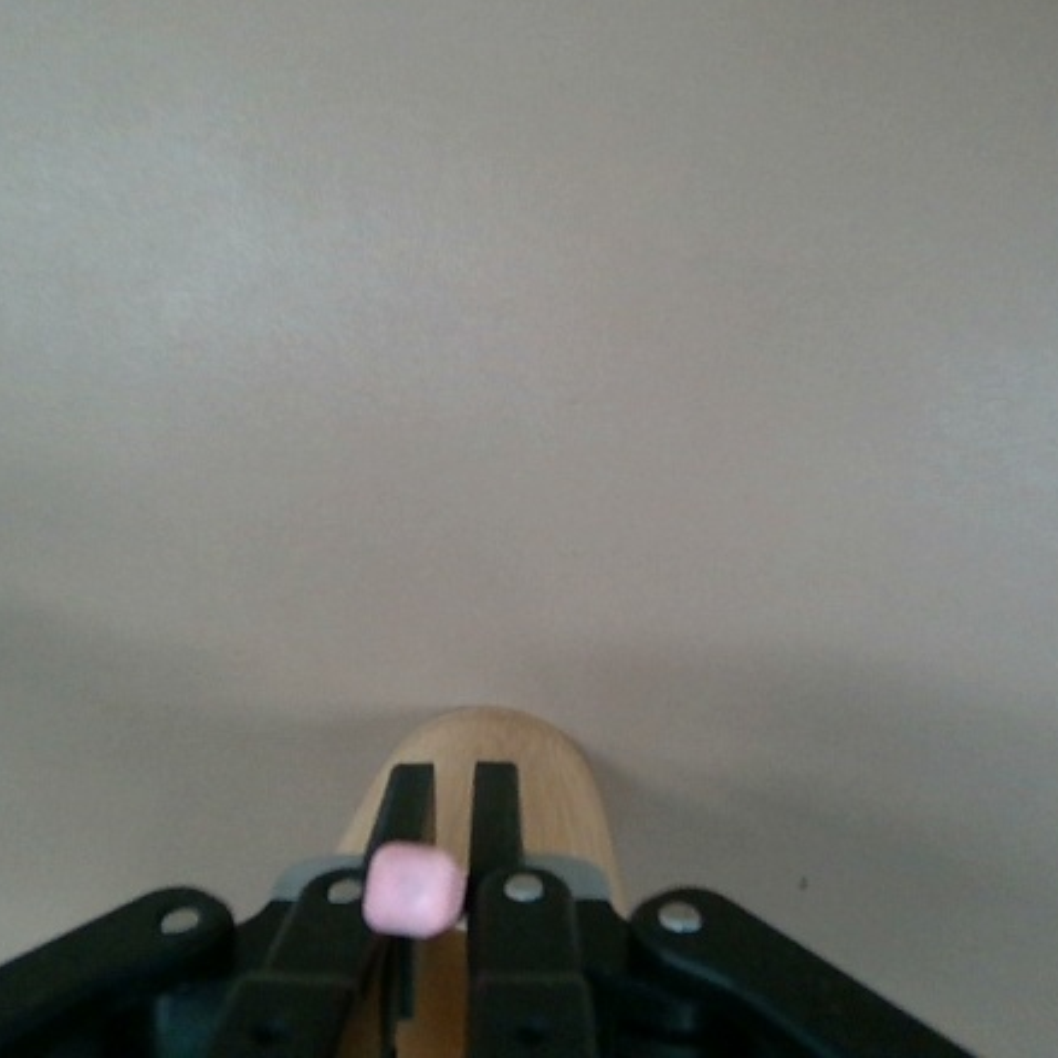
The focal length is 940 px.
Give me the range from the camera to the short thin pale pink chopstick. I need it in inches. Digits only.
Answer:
4.6
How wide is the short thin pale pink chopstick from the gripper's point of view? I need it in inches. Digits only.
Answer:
0.5
